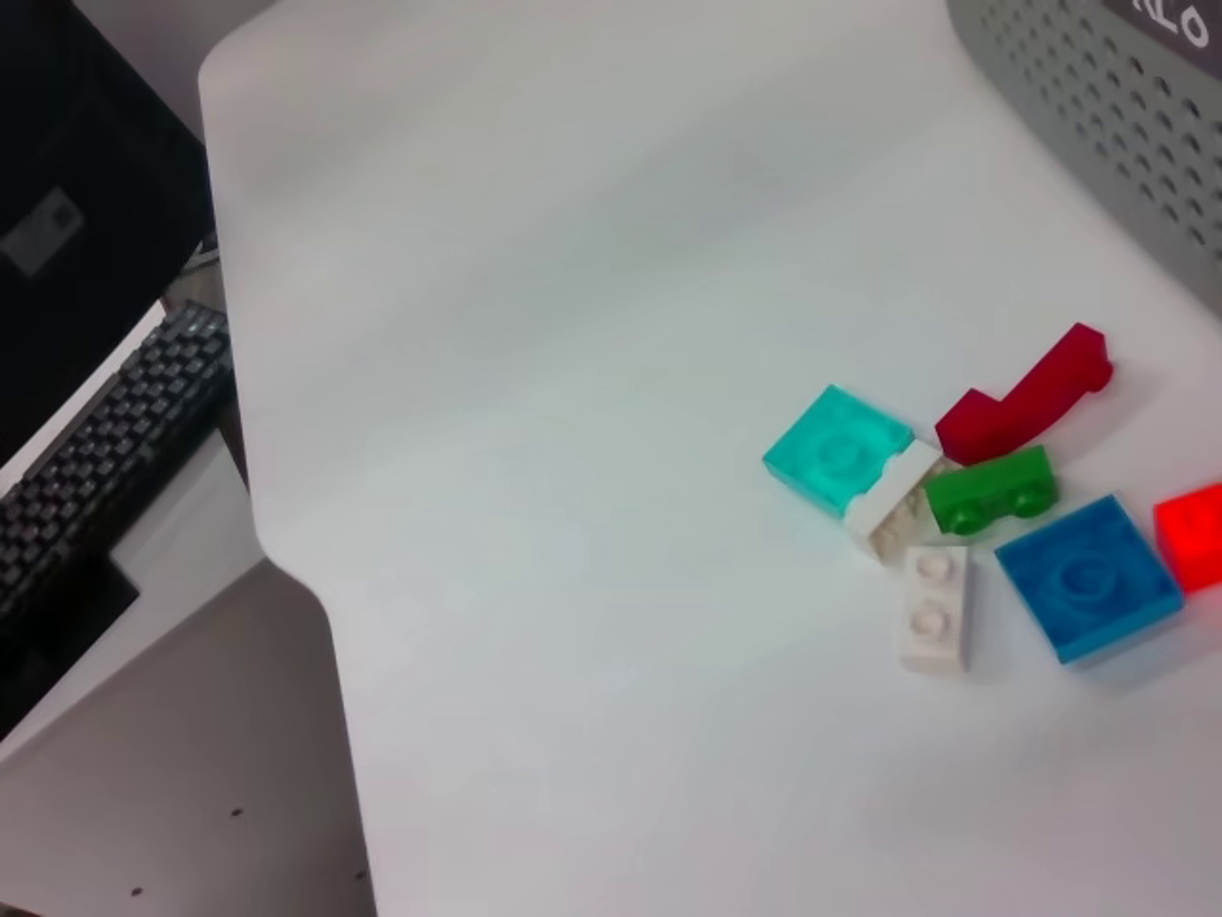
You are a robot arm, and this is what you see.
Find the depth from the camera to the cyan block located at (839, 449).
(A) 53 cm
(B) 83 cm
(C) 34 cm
(C)
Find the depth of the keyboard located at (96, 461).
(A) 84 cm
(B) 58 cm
(A)
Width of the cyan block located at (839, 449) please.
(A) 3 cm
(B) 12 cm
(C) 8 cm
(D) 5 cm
(A)
